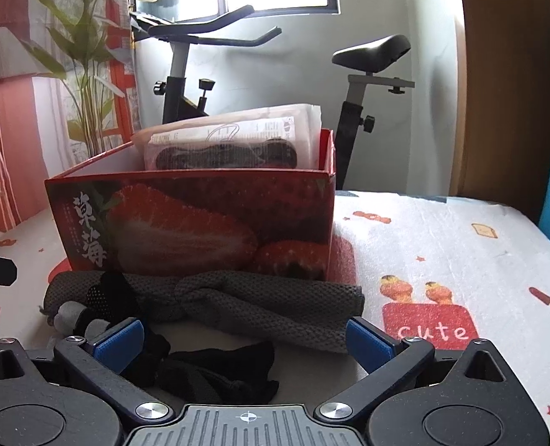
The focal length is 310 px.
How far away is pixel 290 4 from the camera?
1118 millimetres

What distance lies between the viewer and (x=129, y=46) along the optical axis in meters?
0.766

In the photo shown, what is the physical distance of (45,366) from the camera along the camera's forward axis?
0.069 meters

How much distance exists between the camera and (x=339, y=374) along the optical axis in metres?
0.205

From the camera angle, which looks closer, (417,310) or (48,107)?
(417,310)

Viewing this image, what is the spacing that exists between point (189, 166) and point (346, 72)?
908 mm

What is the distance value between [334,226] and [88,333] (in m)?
0.328

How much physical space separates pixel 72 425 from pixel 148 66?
4.613 ft

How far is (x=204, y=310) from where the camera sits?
0.794 feet

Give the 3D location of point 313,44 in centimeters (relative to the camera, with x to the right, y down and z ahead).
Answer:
(16.1, -68.1, 104.7)

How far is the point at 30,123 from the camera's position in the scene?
19.24 inches

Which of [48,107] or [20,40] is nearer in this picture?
[20,40]

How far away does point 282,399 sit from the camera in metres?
0.186

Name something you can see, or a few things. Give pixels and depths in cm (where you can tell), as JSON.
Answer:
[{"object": "mesh cloth", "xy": [259, 300]}, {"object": "box", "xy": [197, 221], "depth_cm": 25.5}]

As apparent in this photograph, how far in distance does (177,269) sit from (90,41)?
2.389 feet

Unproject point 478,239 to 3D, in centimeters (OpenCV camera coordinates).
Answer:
(29.6, 1.7, 38.2)

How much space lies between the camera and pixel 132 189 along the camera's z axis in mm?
254

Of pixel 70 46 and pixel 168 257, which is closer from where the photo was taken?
pixel 168 257
